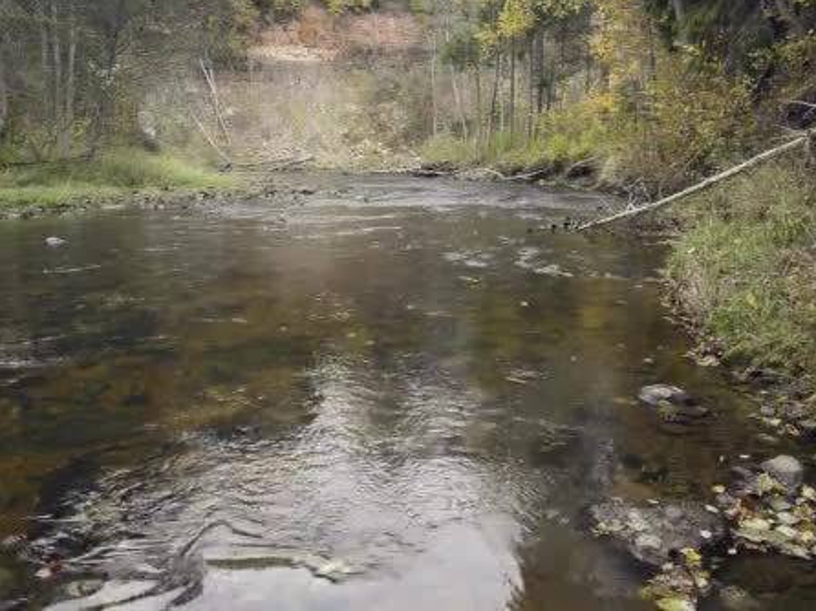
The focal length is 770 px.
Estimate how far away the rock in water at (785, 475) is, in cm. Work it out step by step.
Endpoints: (765, 460), (800, 485)
Physical size ≈ 26.7 cm
Size in the image = √((800 - 765)² + (485 - 460)²) = 43 px
Depth = focal length · physical size / size in the image = 770 · 26.7 / 43 = 478.1 cm
